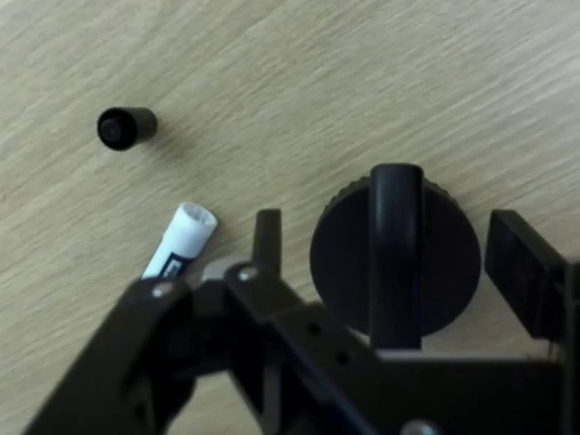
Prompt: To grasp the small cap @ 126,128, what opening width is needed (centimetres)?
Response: Just about 1.7 centimetres.

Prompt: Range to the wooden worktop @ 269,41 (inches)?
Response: It's roughly 9.0 inches from the lens.

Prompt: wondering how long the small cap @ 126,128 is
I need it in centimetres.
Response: Probably 2.7 centimetres.

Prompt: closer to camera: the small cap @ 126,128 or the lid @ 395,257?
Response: Closer: the lid

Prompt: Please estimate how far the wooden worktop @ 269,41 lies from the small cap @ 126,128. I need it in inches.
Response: About 2.8 inches.

